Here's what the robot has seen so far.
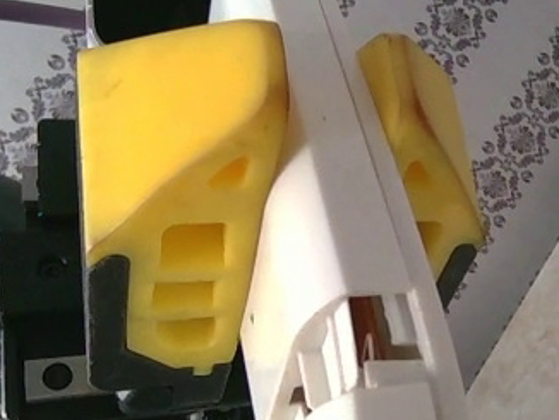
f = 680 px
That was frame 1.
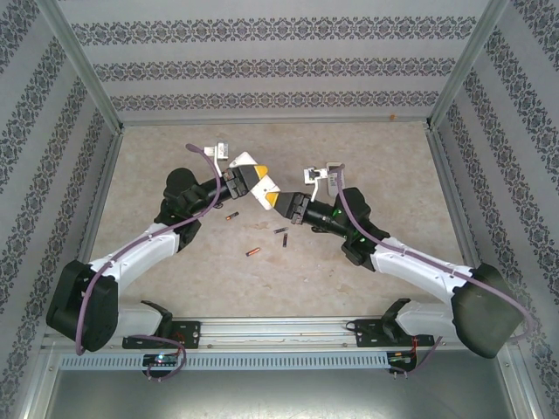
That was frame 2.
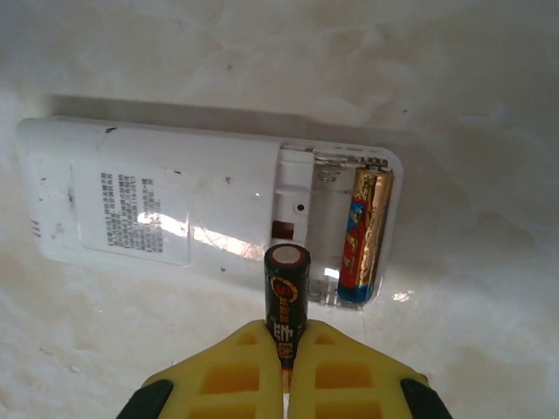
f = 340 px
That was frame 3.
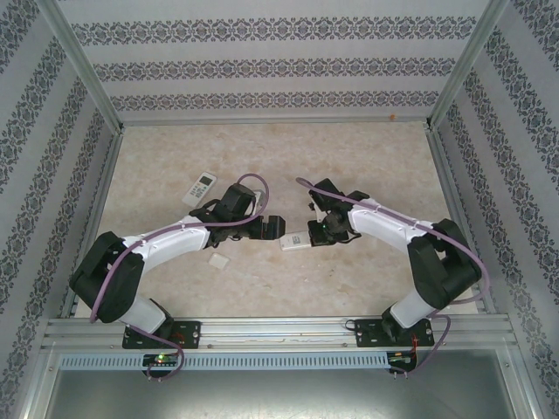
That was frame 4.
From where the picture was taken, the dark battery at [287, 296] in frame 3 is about 3.1 inches away.
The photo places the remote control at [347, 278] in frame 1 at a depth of 3.1 inches.
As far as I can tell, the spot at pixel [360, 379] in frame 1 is 2.9 inches from the camera.
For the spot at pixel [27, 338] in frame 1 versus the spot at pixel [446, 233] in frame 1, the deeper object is the spot at pixel [27, 338] in frame 1.
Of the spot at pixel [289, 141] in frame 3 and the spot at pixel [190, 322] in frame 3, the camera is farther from the spot at pixel [190, 322] in frame 3.
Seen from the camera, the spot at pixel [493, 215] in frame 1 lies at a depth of 28.5 inches.
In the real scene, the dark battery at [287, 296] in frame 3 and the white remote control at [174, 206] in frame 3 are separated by 1.9 inches, point to point.
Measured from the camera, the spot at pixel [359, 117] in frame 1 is 3.7 inches away.
